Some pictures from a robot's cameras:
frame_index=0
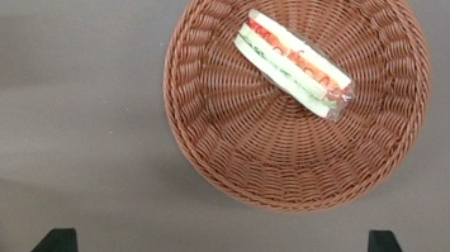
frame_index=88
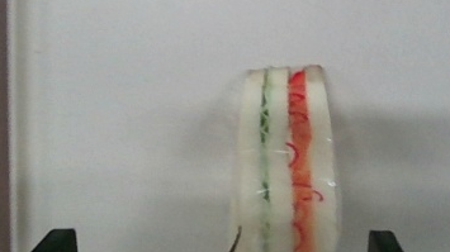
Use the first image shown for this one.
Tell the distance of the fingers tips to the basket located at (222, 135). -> 43.0 centimeters.
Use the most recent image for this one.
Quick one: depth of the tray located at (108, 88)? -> 30.9 centimeters.
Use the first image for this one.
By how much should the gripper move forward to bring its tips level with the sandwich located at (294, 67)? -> 33.6 centimeters.
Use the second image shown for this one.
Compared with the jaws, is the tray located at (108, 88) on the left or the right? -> Left.
